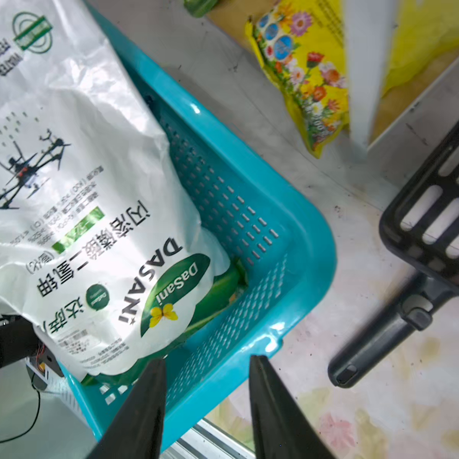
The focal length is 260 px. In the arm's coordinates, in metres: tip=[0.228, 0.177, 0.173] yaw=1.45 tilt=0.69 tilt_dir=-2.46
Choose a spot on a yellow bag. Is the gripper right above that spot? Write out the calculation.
Yellow bag: at (296, 37)
Where the gripper would land: (258, 320)
Gap right in the picture ~ 0.011 m
Gap up in the picture ~ 0.170 m
Picture right, in the arm's axes = (cos(yaw), sin(yaw)) = (cos(1.45), sin(1.45)) = (0.121, 0.993)
Picture up, in the arm's axes = (-sin(yaw), cos(yaw)) = (-0.993, 0.121)
Move = gap right * picture right + gap up * picture up = 0.011 * (0.121, 0.993) + 0.170 * (-0.993, 0.121) = (-0.167, 0.031) m
Goal = tip + move = (0.228, 0.177) + (-0.167, 0.031) = (0.061, 0.208) m
Distance to move = sqrt((-0.167)**2 + 0.031**2) = 0.170 m
Lined up (within 0.02 m)? 0.170 >= 0.02, so no
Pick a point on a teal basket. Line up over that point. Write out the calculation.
Teal basket: at (270, 228)
Where the gripper would land: (258, 320)
Gap right in the picture ~ -0.023 m, after correcting for the viewing angle (in raw pixels, the point is right of the landing spot)
Gap up in the picture ~ 0.048 m
Picture right, in the arm's axes = (cos(yaw), sin(yaw)) = (cos(1.45), sin(1.45)) = (0.121, 0.993)
Picture up, in the arm's axes = (-sin(yaw), cos(yaw)) = (-0.993, 0.121)
Move = gap right * picture right + gap up * picture up = -0.023 * (0.121, 0.993) + 0.048 * (-0.993, 0.121) = (-0.050, -0.017) m
Goal = tip + move = (0.228, 0.177) + (-0.050, -0.017) = (0.178, 0.160) m
Distance to move = sqrt((-0.050)**2 + (-0.017)**2) = 0.053 m
Already lined up (within 0.02 m)? 0.053 >= 0.02, so no
